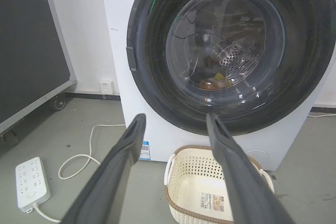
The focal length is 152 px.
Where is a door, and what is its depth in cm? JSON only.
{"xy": [303, 62], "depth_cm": 35.6}
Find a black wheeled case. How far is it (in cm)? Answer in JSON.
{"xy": [17, 56], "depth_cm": 68.3}
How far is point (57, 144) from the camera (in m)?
0.779
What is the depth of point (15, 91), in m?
0.694
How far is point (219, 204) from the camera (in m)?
0.527
